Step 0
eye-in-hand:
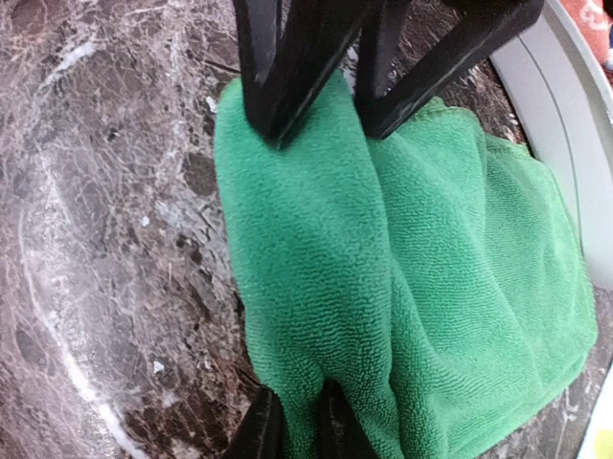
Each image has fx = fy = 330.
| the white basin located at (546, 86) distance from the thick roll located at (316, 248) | 20 cm |
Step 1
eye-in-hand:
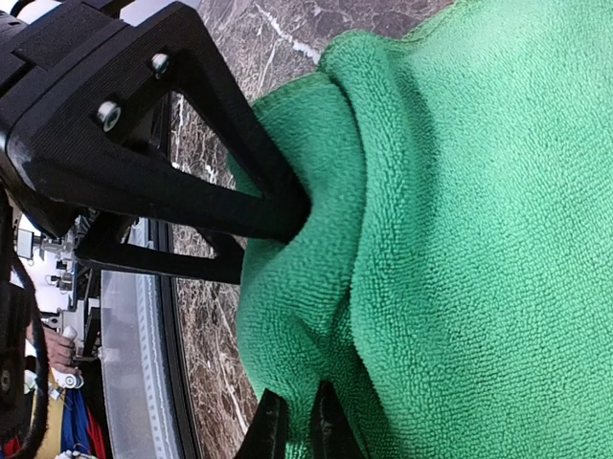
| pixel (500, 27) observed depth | 8 cm |
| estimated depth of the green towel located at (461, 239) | 8 cm |
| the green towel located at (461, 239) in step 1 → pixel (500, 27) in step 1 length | 7 cm |
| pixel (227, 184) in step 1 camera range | 21 cm |
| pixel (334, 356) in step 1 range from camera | 9 cm |
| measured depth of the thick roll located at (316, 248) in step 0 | 8 cm |
